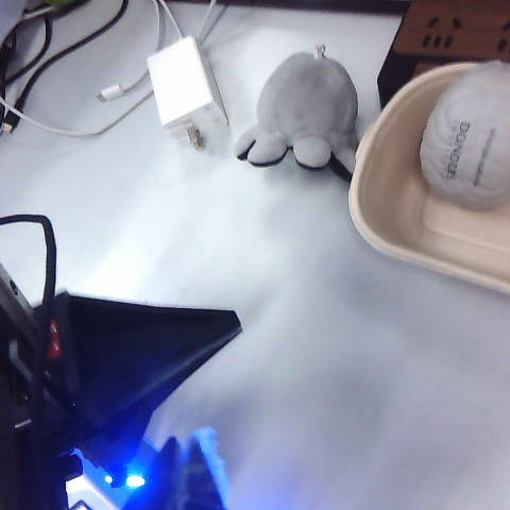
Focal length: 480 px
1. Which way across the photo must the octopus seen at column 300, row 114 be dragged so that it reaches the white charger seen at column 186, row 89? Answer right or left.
left
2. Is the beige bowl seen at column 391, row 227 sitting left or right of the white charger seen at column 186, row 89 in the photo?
right
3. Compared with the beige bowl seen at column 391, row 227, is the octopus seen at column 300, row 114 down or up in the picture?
up
